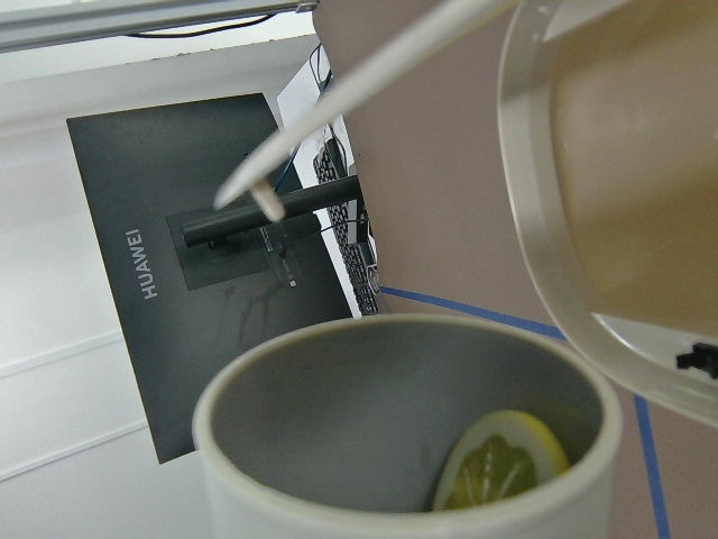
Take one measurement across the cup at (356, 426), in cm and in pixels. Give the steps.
Physical span: about 9.4 cm
Endpoints: (193, 426), (620, 426)
Span in pixels = 620 - 193 = 427 px
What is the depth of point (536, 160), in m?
0.178
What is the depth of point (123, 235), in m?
0.748
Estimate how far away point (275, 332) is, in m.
0.756
